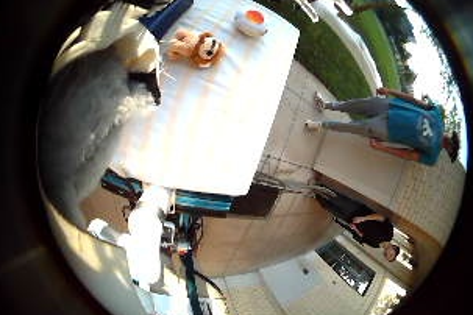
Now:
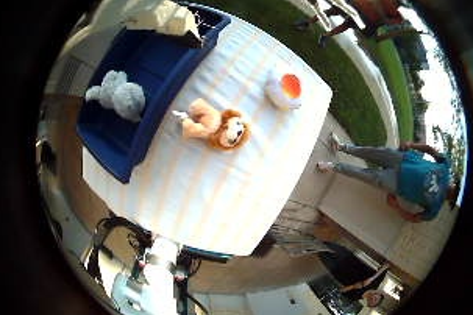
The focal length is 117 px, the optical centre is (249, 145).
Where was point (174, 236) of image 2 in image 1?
[161, 174]
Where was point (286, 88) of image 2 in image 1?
[250, 17]
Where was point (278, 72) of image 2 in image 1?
[243, 10]
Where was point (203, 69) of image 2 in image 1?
[184, 18]
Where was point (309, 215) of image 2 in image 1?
[306, 176]
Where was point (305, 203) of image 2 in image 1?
[300, 164]
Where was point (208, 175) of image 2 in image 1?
[191, 92]
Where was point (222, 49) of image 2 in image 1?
[199, 5]
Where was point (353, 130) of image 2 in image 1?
[338, 91]
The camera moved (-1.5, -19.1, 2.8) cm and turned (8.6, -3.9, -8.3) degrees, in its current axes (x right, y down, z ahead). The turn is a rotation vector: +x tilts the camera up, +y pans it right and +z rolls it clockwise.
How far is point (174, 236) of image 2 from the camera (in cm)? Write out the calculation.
Match in image 1: (161, 174)
Lens distortion: too large to triangulate
Depth by eye ≈ 26.6 cm
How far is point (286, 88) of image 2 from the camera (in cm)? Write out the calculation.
Match in image 1: (250, 17)
Lens distortion: too large to triangulate
Depth by eye ≈ 24.8 cm
